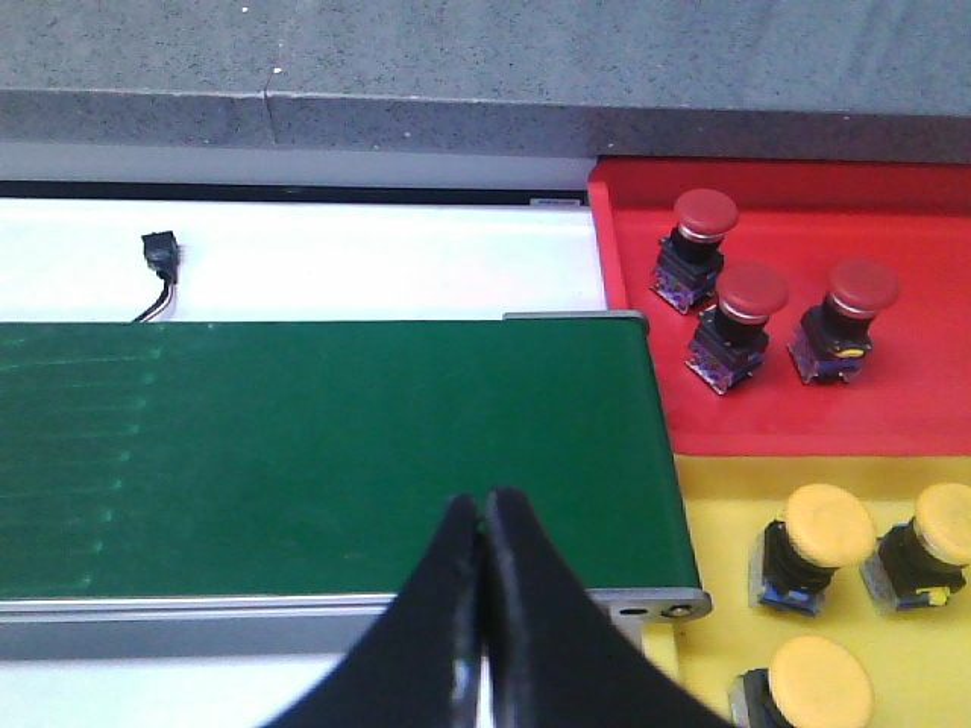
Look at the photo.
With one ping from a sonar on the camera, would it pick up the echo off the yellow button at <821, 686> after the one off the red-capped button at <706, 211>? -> no
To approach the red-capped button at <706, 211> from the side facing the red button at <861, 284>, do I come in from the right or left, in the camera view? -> right
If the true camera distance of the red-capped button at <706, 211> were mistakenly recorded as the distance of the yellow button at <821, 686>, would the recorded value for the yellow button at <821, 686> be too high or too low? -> too high
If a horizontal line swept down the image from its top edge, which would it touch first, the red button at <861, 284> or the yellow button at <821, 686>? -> the red button
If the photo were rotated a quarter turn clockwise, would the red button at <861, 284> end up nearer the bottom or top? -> bottom
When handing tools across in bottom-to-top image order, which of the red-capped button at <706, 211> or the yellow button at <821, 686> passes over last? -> the red-capped button
